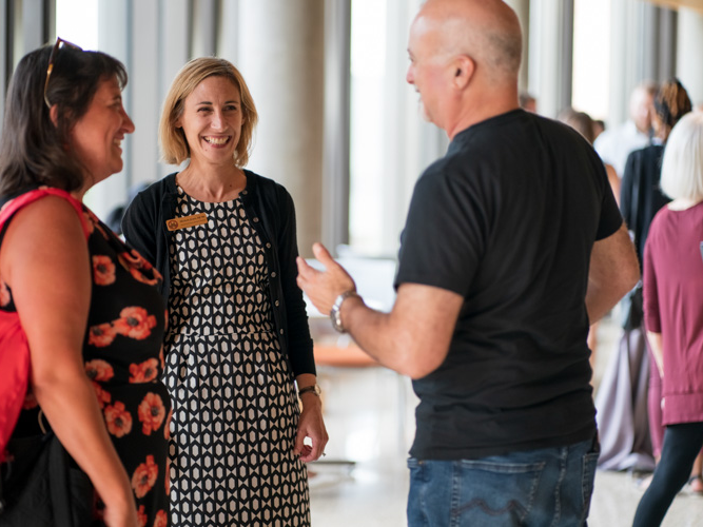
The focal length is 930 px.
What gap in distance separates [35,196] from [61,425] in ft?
1.28

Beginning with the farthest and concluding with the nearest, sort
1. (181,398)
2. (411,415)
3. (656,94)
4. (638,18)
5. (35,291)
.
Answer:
(638,18) → (411,415) → (656,94) → (181,398) → (35,291)

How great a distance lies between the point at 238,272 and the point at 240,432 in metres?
0.42

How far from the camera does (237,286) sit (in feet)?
8.03

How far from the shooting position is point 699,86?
1274cm

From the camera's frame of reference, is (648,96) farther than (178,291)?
Yes

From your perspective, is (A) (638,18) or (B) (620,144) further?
(A) (638,18)

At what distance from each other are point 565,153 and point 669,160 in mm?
2077

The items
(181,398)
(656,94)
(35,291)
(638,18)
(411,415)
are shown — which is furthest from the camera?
(638,18)

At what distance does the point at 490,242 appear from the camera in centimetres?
170

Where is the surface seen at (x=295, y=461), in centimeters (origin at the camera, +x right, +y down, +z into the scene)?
(-15, 54, 253)

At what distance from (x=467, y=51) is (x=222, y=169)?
1.02 metres

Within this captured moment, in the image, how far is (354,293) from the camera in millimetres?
1813

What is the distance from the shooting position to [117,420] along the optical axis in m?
1.71

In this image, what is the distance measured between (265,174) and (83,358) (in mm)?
5644

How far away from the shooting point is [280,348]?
8.23 feet

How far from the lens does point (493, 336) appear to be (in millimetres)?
1745

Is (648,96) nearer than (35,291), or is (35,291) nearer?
(35,291)

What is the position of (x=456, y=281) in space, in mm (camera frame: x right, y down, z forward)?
(186, 33, 1640)

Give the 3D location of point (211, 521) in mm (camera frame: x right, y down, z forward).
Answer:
(-358, 658, 2371)

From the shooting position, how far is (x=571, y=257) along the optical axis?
71.8 inches

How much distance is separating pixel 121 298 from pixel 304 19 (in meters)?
5.64

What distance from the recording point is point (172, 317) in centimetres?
242
